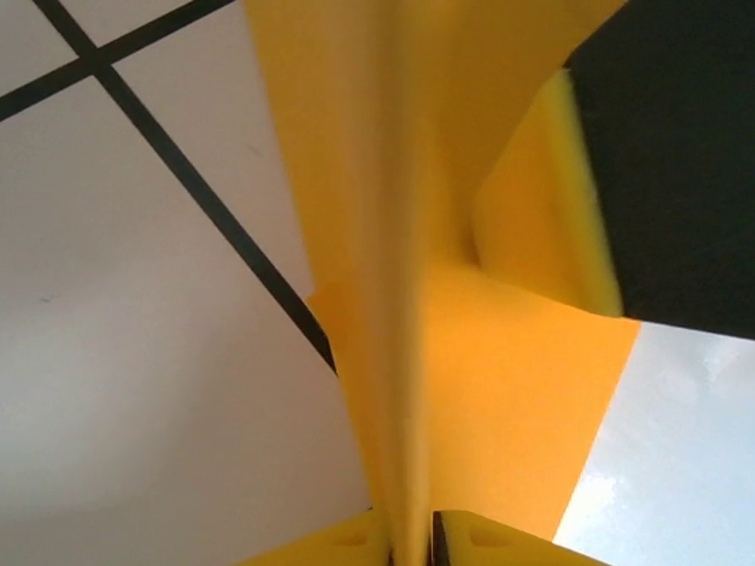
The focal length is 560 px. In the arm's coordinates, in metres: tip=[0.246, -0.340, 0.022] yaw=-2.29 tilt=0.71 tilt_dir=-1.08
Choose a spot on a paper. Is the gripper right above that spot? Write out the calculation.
Paper: pixel (389, 270)
Where the gripper would land: (398, 523)
Error right in the picture ≈ -0.003 m
Error up in the picture ≈ 0.049 m
Picture right, in the arm's axes = (cos(yaw), sin(yaw)) = (cos(-2.29), sin(-2.29)) = (-0.659, -0.752)
Picture up, in the arm's axes = (-sin(yaw), cos(yaw)) = (0.752, -0.659)
Move = error right × picture right + error up × picture up = -0.003 × (-0.659, -0.752) + 0.049 × (0.752, -0.659) = (0.039, -0.030) m
Goal = tip + move = (0.246, -0.340) + (0.039, -0.030) = (0.285, -0.370) m
Length of the move = √(0.039² + (-0.030)²) = 0.049 m
Lined up (within 0.02 m)? 0.049 ≥ 0.02, so no
